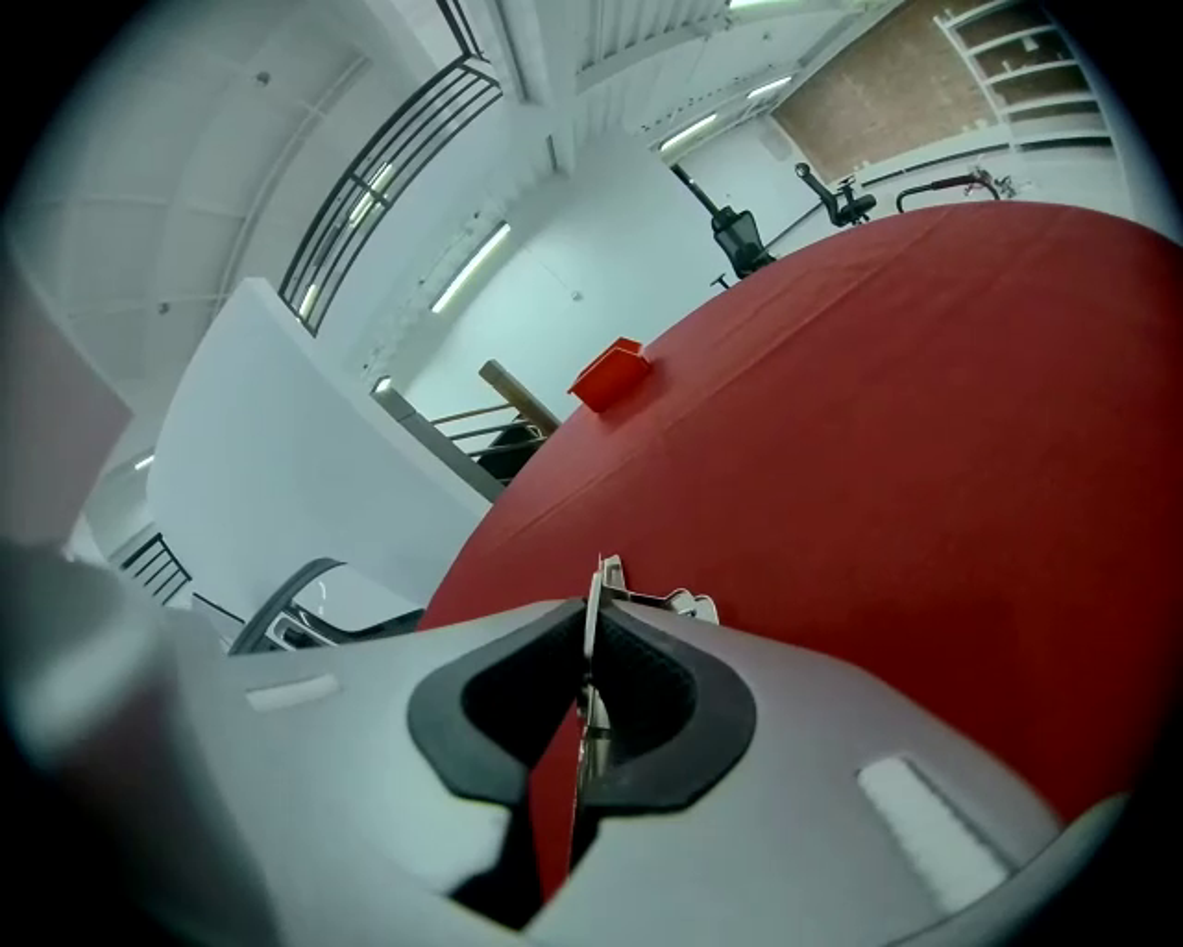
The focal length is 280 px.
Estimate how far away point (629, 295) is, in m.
3.03
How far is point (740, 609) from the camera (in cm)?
11.1
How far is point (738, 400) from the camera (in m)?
0.22
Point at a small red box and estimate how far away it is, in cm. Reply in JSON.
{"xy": [621, 367], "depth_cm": 44.6}
